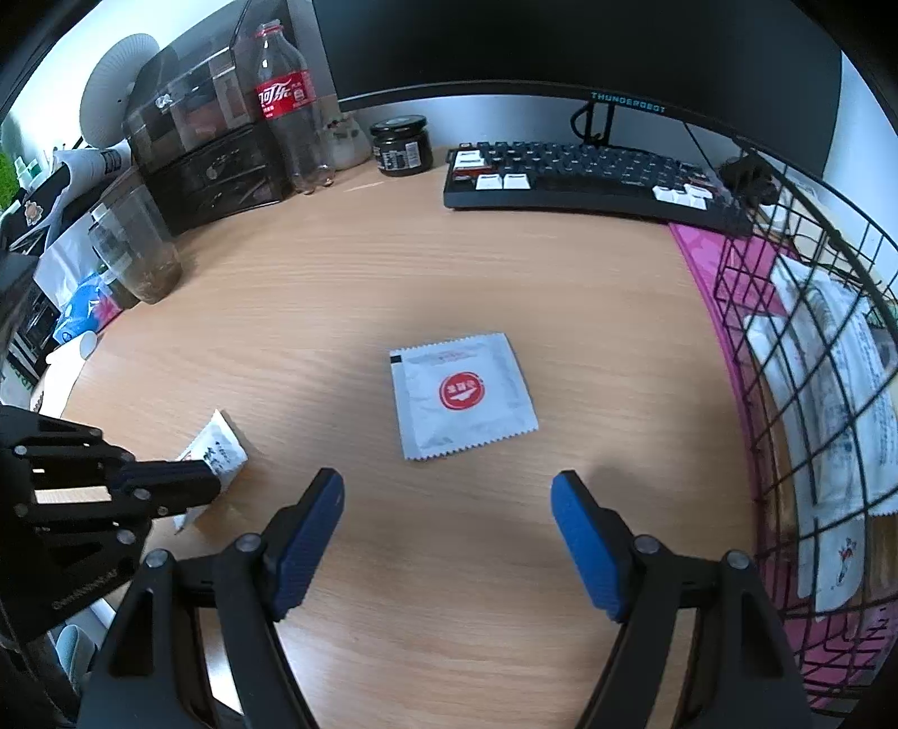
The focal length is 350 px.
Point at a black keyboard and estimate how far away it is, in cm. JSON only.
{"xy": [618, 180], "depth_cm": 25.1}
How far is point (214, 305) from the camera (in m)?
0.253
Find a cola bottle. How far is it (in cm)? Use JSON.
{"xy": [310, 145], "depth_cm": 32.4}
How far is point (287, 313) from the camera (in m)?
0.227
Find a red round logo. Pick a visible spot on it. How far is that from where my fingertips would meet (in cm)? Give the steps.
Where the fingertips would meet: at (446, 473), depth ≈ 12.9 cm
Red round logo: at (463, 391), depth ≈ 17.2 cm
Forward = object depth − fingertip depth = 17.2 − 12.9 = 4.3 cm
Right of the fingertips ≈ 0.8 cm
Down from the fingertips ≈ -3.0 cm
Total distance = √(forward² + right² + down²) = √(4.3² + 0.8² + (-3.0)²) = 5.3 cm
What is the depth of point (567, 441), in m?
0.150
